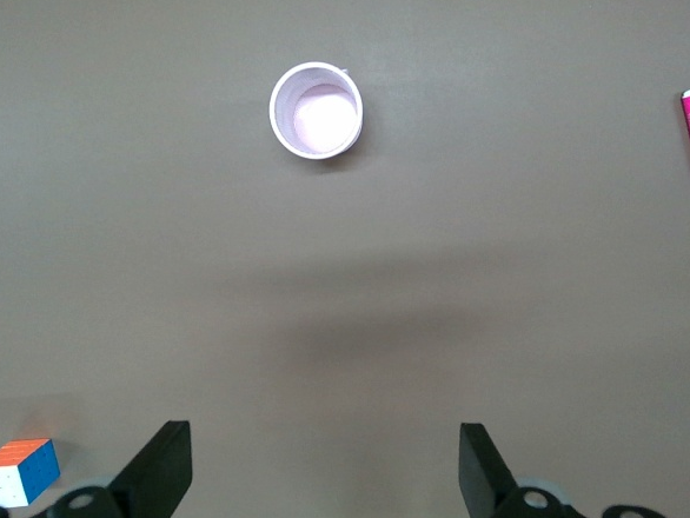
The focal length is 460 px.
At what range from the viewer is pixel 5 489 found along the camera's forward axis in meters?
0.593

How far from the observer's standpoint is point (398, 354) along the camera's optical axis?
22.93 inches

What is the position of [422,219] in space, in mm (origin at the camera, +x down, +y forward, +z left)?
(-47, 547, -93)

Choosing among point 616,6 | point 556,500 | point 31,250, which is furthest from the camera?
point 31,250

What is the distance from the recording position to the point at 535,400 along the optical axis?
0.585 metres

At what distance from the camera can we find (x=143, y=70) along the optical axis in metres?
0.530

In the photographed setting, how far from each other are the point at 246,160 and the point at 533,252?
362mm

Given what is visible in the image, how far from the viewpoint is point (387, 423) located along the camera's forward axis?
60.3cm

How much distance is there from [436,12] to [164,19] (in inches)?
12.04

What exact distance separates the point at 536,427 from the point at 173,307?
0.498 m

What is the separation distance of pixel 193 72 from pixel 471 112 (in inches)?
12.71

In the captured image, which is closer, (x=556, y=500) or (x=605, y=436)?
(x=556, y=500)

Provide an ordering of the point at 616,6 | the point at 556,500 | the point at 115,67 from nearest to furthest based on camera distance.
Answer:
the point at 556,500 < the point at 616,6 < the point at 115,67

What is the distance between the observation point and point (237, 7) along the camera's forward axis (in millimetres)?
511

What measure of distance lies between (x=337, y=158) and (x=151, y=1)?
271 millimetres

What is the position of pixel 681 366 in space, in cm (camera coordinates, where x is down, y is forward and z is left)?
(13.7, 56.4, -42.7)

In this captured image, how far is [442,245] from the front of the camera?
551mm

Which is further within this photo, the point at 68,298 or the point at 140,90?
the point at 68,298

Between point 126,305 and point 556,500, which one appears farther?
point 126,305

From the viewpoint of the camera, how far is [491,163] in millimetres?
528

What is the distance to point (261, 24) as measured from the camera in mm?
513

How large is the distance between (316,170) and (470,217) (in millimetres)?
192

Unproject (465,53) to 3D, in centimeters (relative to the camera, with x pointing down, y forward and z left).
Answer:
(-23.0, 50.6, -13.5)
